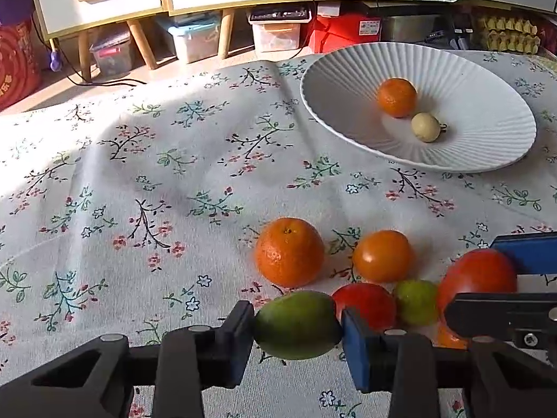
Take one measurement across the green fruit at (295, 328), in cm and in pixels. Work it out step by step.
Actual size ≈ 2.6 cm
Edges: (287, 294), (304, 359)
Size in the image = √((304 - 287)² + (359 - 294)²) = 67 px
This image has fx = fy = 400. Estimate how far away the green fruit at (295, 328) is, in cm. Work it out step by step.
Distance from the camera = focal length · actual size / size in the image = 400 · 2.6 / 67 = 15.5 cm
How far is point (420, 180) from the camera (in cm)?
30.6
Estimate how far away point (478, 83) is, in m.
0.362
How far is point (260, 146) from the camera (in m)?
0.335
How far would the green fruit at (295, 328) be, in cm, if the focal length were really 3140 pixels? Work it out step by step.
Distance from the camera = focal length · actual size / size in the image = 3140 · 2.6 / 67 = 121.9 cm
